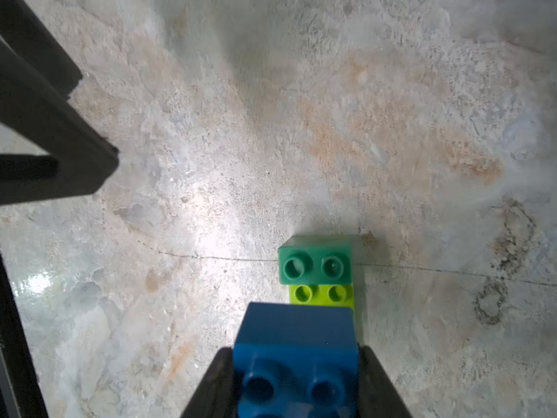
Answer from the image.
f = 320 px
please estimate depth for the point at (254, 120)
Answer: 16.3 cm.
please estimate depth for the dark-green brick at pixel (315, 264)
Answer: 14.6 cm.
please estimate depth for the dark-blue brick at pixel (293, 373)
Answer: 8.7 cm.
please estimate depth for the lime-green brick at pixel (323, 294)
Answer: 15.1 cm.
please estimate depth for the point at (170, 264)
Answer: 18.1 cm.
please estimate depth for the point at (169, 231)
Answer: 17.9 cm.
